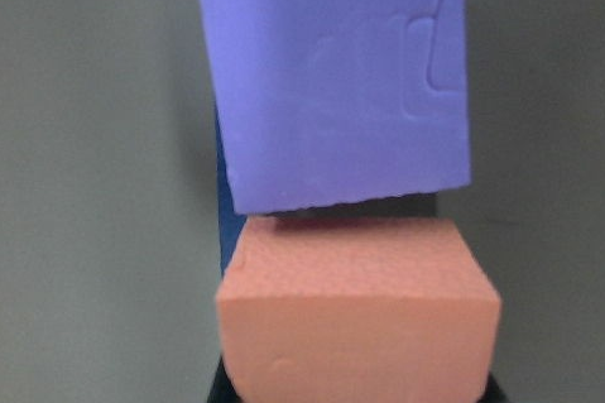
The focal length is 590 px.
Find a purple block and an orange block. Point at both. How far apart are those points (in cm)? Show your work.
Purple block: at (334, 68), depth ≈ 12.7 cm
Orange block: at (361, 331), depth ≈ 11.8 cm
Difference across the image ≈ 5.6 cm
Depth difference = 12.7 - 11.8 = 0.9 cm
Distance = √(difference across the image² + depth difference²) = √(5.6² + 0.9²) = 5.7 cm
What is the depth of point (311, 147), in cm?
13.2
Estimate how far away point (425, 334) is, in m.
0.12
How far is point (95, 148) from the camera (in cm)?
20.0
